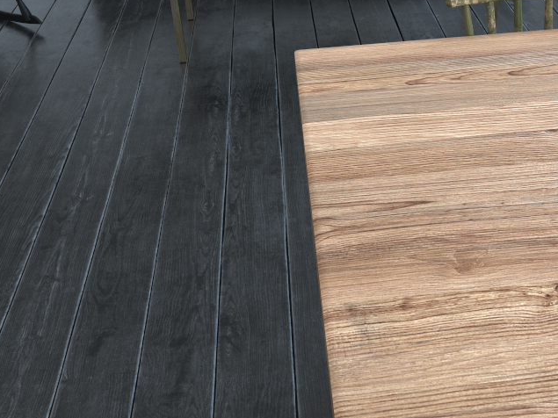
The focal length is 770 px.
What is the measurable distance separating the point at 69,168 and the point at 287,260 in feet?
2.74

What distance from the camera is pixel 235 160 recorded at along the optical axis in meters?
2.47

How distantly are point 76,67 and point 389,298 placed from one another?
2451 millimetres

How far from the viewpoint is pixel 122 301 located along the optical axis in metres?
2.01

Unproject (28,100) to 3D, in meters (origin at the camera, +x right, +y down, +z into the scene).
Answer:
(-0.92, -0.40, 2.90)

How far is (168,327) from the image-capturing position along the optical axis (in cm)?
193

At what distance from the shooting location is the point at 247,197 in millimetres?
2307

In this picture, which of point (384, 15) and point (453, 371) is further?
point (384, 15)

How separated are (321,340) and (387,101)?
747 mm

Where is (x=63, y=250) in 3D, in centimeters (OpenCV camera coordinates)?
(-58, 11, 219)

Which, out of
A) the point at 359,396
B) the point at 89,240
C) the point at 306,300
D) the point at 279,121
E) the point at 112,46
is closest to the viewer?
the point at 359,396

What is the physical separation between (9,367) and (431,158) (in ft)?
3.90

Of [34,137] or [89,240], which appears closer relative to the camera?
[89,240]

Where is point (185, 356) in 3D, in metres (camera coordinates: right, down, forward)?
(-0.21, 0.33, 1.86)

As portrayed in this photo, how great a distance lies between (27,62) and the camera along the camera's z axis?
10.4 feet

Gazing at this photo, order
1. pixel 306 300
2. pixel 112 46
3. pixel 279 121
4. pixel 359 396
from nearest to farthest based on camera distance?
pixel 359 396 → pixel 306 300 → pixel 279 121 → pixel 112 46

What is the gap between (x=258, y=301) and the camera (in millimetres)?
1966

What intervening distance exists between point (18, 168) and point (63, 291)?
0.65 m

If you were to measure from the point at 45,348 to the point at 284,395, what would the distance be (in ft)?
1.91

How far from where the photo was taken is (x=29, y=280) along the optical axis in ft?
6.91

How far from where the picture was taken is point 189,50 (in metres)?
3.14

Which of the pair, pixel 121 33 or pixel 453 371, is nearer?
pixel 453 371

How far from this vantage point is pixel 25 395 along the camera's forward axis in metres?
1.81
